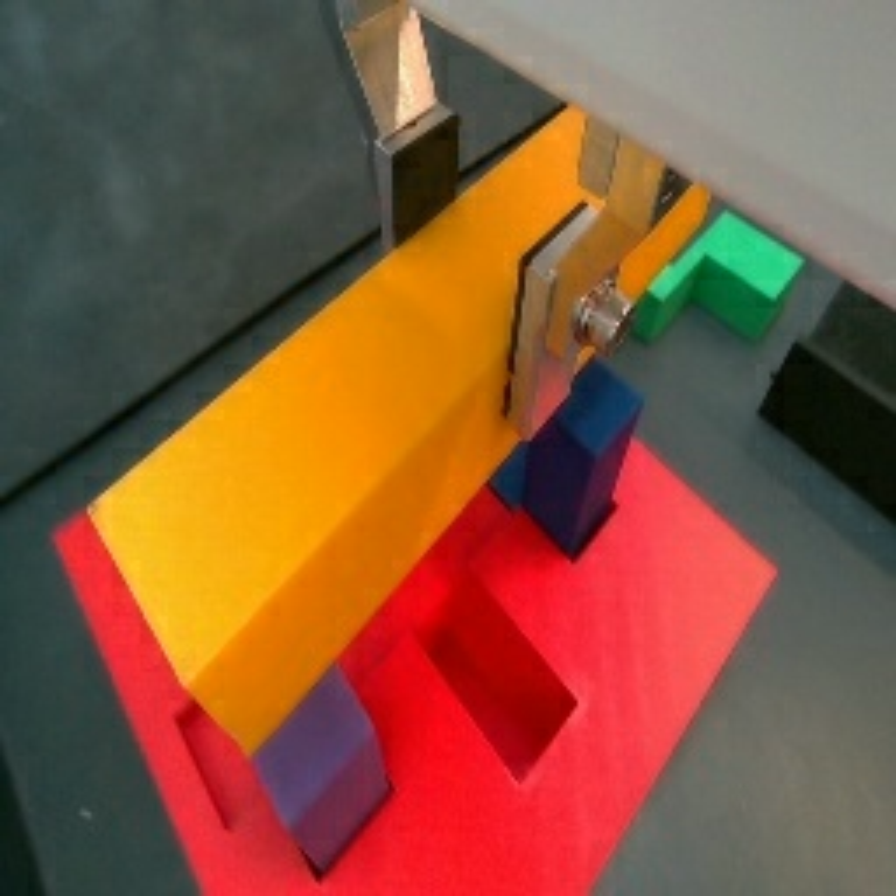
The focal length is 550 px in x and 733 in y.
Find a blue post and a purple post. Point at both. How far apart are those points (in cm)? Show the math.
Blue post: at (582, 456), depth ≈ 20.3 cm
Purple post: at (327, 764), depth ≈ 15.1 cm
Difference in the image plane ≈ 10.6 cm
Depth difference = 20.3 − 15.1 = 5.2 cm
Distance = √(difference in the image plane² + depth difference²) = √(10.6² + 5.2²) = 11.8 cm
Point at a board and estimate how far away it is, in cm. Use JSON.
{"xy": [666, 614], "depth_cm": 23.0}
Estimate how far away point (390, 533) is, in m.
0.117
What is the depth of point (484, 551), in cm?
24.4
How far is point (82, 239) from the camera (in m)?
0.333
